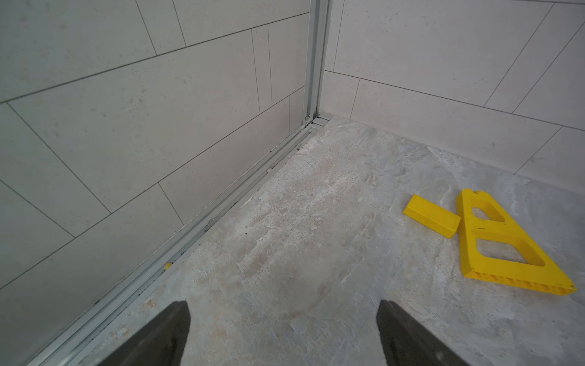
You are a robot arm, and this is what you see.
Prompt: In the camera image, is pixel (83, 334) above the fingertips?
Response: No.

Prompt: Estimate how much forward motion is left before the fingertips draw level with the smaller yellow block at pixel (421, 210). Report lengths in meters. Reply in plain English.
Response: The axial distance from the jaws to the smaller yellow block at pixel (421, 210) is 0.169m.

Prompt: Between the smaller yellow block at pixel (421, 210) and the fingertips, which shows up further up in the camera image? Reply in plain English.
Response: In the camera image, the smaller yellow block at pixel (421, 210) appears further up.

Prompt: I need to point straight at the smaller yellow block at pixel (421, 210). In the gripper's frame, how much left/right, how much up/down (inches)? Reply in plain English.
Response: The alignment correction needed for the smaller yellow block at pixel (421, 210) in the gripper frame is 7.2in to the right and 2.1in down.

